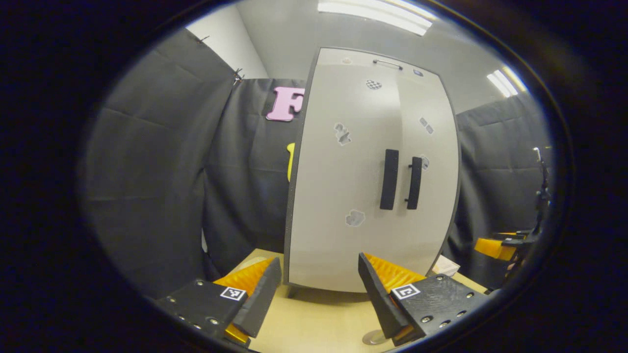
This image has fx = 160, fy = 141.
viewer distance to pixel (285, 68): 87 inches
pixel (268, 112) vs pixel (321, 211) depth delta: 22 inches
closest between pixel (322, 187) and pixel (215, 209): pixel (322, 187)
